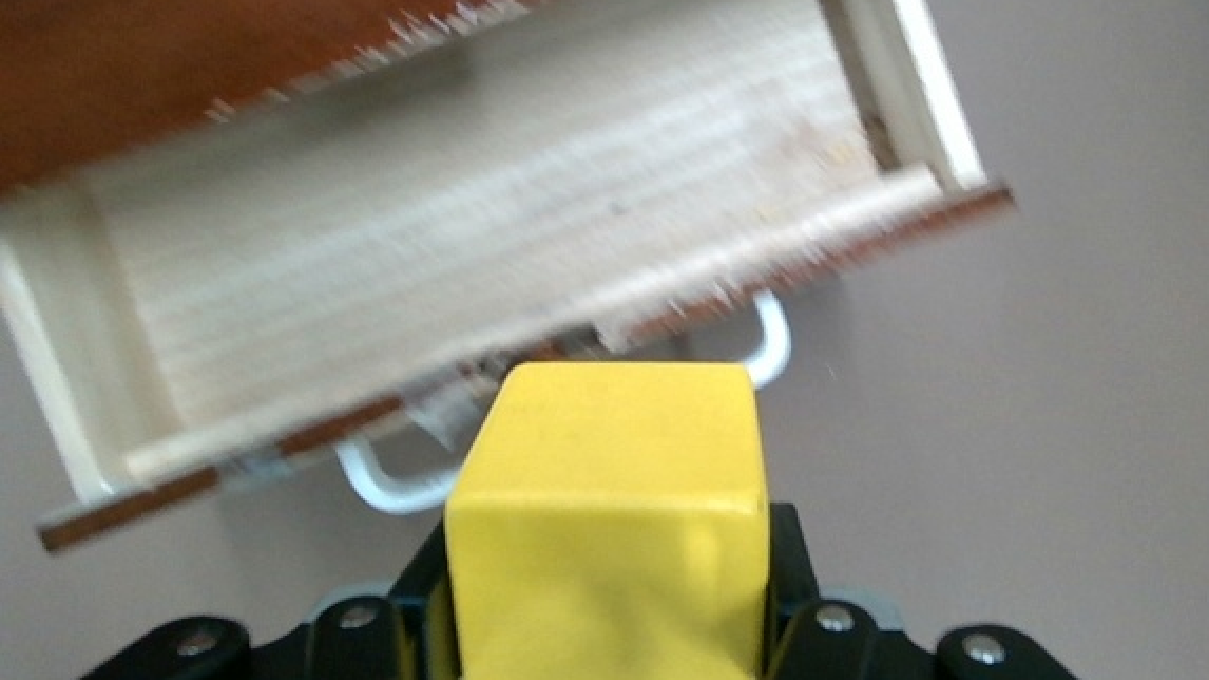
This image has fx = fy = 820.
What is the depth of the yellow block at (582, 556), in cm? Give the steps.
Physical size: about 4.9 cm
Endpoints: (450, 556), (766, 556)
Size in pixels = 766 - 450 = 316 px
Depth = focal length * physical size / size in pixels = 820 * 4.9 / 316 = 12.7 cm
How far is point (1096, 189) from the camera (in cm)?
46.0
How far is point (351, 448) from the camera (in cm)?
34.0
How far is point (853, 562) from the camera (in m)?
0.453
